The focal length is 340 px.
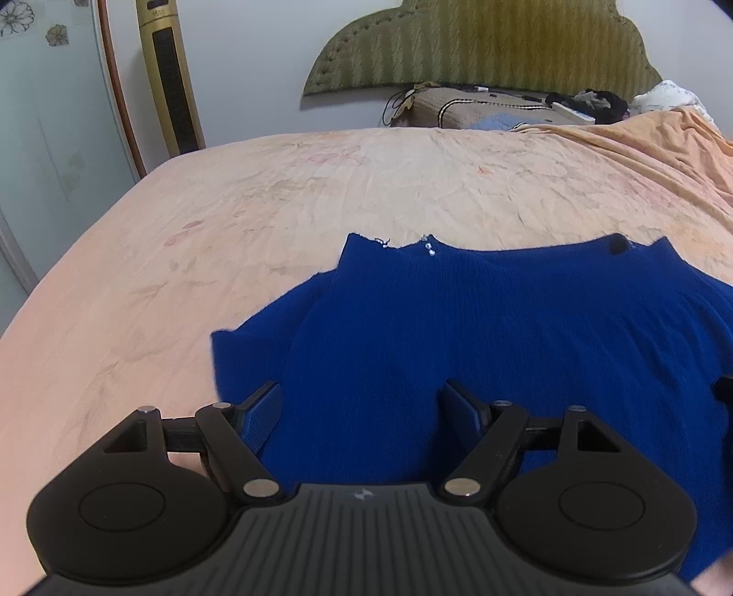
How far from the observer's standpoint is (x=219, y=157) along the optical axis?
50.5 cm

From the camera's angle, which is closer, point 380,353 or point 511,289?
point 380,353

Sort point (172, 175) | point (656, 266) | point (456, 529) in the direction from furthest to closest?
point (172, 175)
point (656, 266)
point (456, 529)

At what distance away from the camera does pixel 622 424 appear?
0.14 meters

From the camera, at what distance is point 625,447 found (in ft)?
0.21

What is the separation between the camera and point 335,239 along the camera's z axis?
0.29 metres

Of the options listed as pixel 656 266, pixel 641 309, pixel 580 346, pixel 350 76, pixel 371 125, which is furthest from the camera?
pixel 371 125

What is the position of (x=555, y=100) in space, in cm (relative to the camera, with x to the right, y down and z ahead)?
(66.5, -70.4, 88.9)

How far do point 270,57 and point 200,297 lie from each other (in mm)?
1174

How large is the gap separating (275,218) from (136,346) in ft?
0.59

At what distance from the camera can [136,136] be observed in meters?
1.04

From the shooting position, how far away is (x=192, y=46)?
2.877ft

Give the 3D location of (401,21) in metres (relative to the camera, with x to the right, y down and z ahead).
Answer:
(0.141, -1.030, 0.928)

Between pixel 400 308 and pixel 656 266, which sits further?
pixel 656 266

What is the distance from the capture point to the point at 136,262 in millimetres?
293

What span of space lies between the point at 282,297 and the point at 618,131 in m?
0.71

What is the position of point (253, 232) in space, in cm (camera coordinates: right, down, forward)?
(-10.3, -6.9, 31.0)

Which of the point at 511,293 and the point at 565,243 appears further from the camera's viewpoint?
the point at 565,243

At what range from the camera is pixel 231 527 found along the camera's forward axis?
1.95 inches

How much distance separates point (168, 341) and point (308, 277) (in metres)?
0.11

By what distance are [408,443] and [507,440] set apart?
65mm

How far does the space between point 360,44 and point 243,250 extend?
113.1 cm

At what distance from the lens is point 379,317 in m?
0.19
